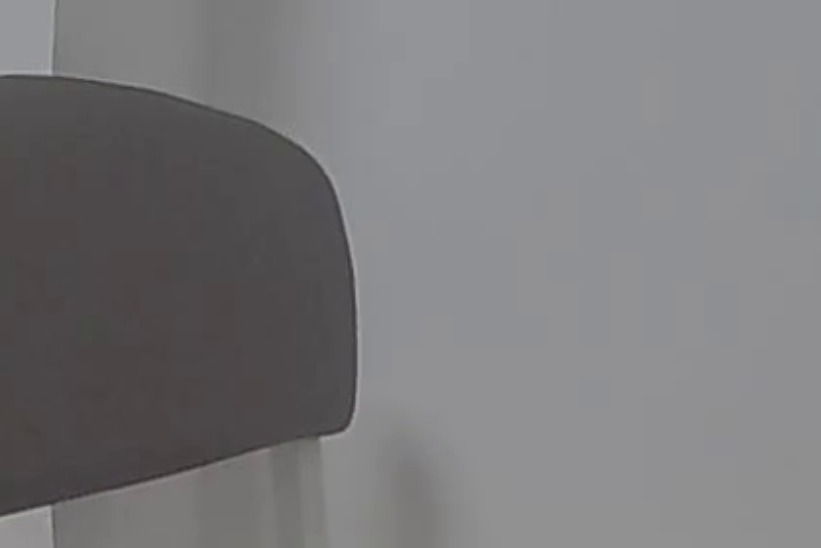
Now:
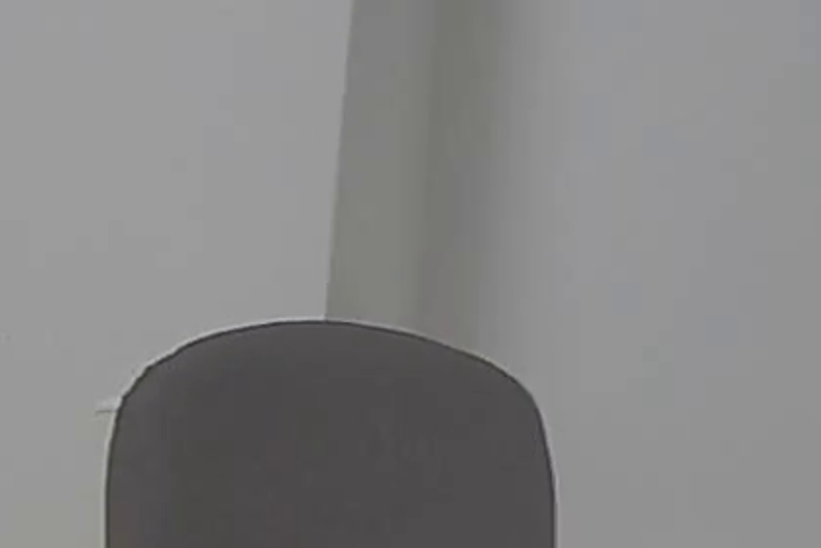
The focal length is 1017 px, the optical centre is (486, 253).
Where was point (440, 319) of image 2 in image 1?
[215, 78]
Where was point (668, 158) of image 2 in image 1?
out of view
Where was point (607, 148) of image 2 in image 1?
out of view
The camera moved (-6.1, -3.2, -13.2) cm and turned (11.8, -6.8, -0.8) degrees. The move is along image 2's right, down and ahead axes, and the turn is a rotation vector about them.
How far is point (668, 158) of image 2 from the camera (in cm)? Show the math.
Match in image 1: out of view, so can't triangulate
Depth by eye ≈ 96.6 cm
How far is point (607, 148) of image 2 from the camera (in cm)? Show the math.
Match in image 1: out of view, so can't triangulate
Depth by eye ≈ 97.6 cm
